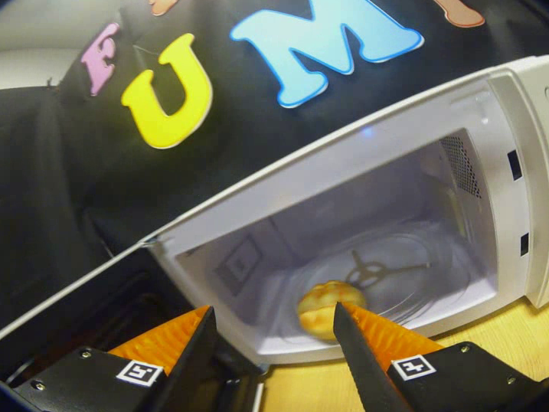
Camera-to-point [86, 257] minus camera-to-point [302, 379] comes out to 17.8 inches.
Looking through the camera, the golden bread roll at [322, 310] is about 8.3 inches away.
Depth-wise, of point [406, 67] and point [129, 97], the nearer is point [406, 67].
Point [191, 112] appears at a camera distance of 21.1 inches.
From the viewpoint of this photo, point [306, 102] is 17.7 inches away.
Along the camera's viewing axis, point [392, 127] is 4.5 inches out.
